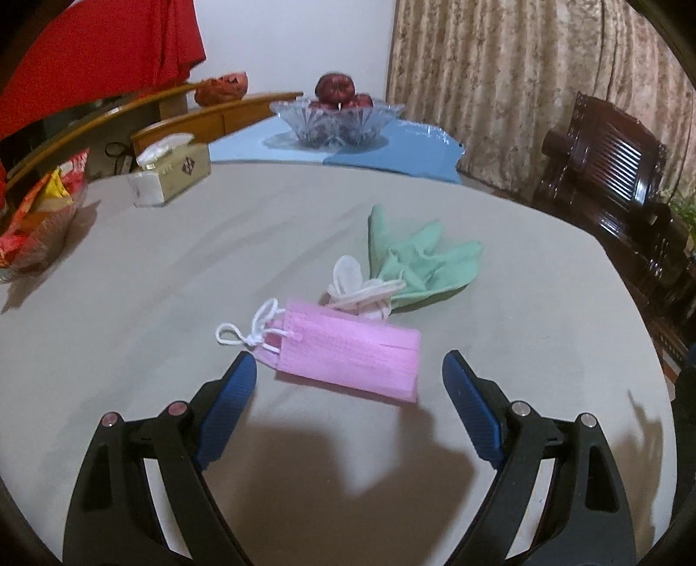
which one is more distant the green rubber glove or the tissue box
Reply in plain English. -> Looks like the tissue box.
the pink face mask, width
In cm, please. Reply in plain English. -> My estimate is 3.7 cm.
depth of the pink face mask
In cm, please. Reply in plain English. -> About 12.9 cm.
